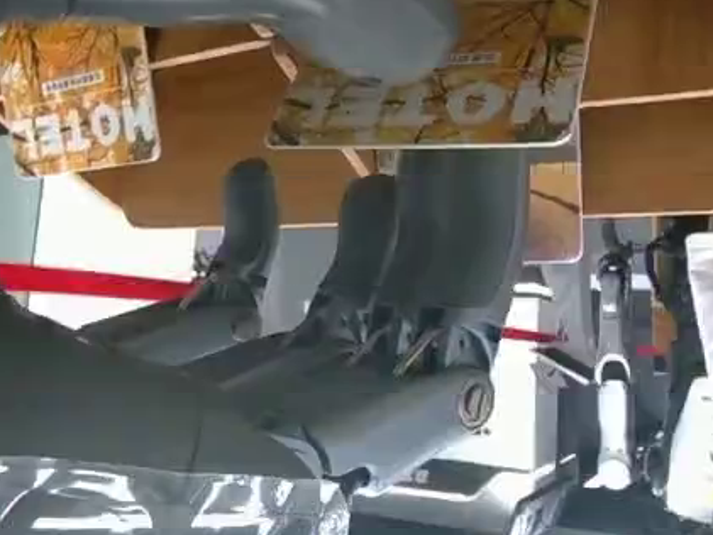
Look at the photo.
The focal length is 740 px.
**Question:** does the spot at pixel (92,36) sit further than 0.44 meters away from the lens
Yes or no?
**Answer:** No.

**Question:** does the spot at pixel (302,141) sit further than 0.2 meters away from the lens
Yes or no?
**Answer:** No.

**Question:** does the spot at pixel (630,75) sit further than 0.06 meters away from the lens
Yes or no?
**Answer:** Yes.

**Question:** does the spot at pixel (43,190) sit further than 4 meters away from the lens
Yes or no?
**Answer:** No.

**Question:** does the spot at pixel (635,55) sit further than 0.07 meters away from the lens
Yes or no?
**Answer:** Yes.

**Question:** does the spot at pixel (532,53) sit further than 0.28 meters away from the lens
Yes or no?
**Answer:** No.

